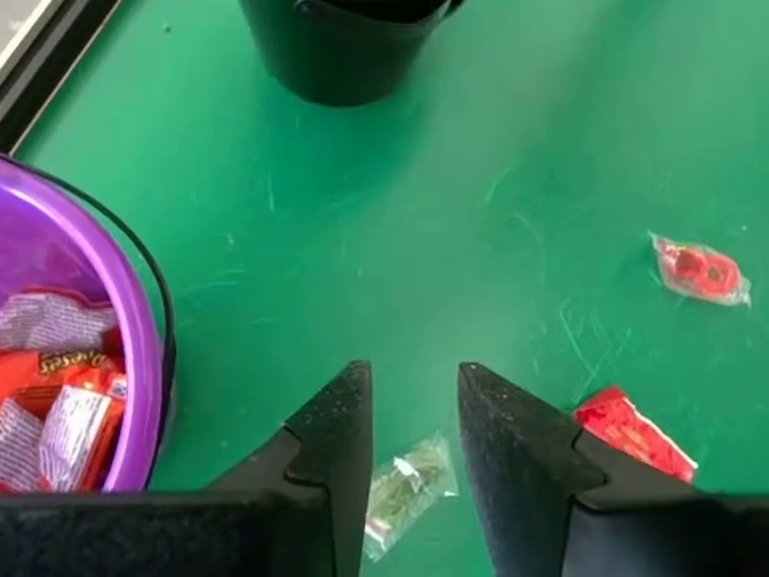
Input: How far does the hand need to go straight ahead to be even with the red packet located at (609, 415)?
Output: 0.160 meters.
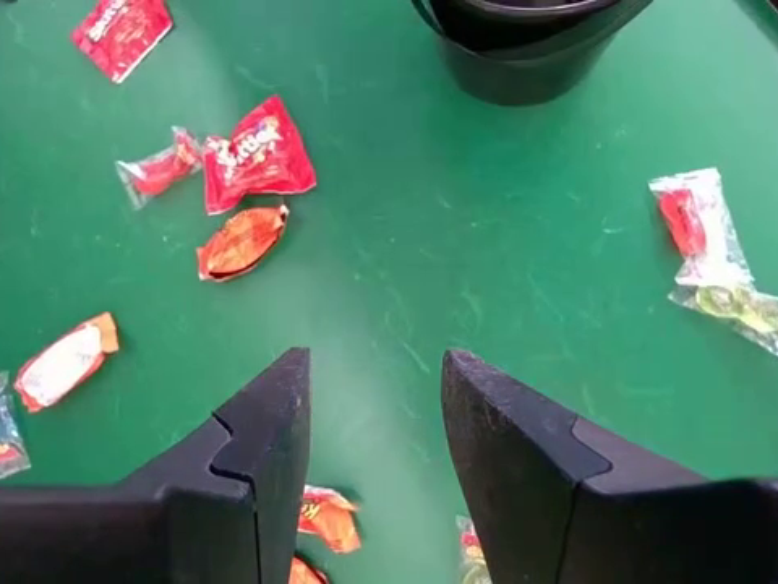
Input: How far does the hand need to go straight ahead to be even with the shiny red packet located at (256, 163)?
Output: 0.288 meters.
